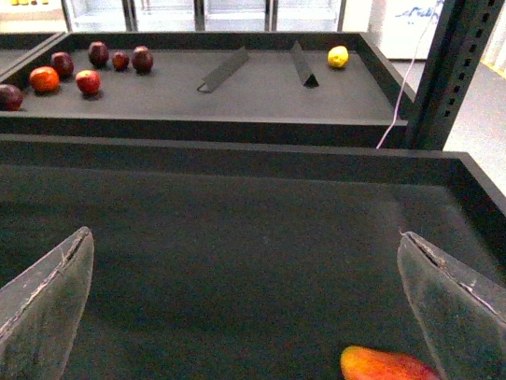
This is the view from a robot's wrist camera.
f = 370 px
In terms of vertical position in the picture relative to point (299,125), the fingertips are further down.
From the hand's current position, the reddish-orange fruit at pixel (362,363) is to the right.
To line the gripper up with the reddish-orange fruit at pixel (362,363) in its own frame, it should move 6 in right and 14 in down.
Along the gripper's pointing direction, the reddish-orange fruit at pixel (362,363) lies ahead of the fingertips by 7 in.
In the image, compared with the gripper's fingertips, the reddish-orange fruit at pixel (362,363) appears lower.
